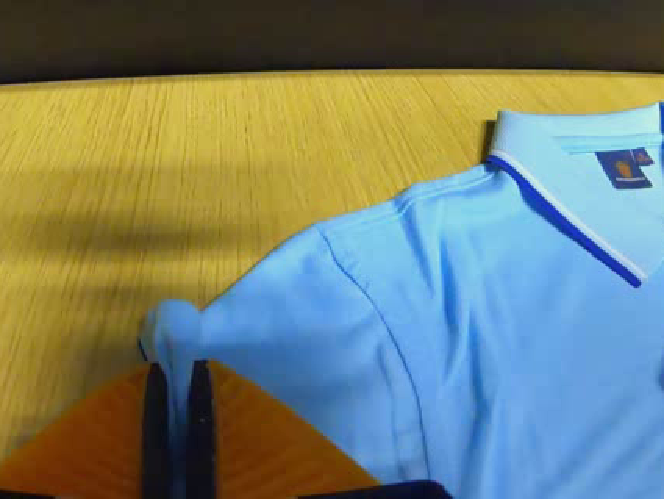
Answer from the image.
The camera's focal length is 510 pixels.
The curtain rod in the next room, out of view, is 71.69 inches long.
How far away does pixel (278, 338) sit from the point where this was shot in inches? Format: JSON
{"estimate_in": 7.1}

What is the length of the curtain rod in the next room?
The curtain rod in the next room is 71.69 inches long.

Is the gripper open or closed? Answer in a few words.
Closed on the fabric

How much greater is the camera distance to pixel (324, 77) than to the shirt @ (530, 355) in inches? Format: JSON
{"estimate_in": 2.5}

Out of pixel (97, 241) and pixel (511, 83), which one is the farther away? Format: JSON
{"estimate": "pixel (511, 83)"}

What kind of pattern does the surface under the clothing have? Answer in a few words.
Streaky wood grain

How far is pixel (492, 124) from where the picture was taken in inches? Format: JSON
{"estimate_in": 10.3}

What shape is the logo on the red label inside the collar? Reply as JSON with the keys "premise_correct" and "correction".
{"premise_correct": false, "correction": "The label inside the collar is dark navy, not red."}

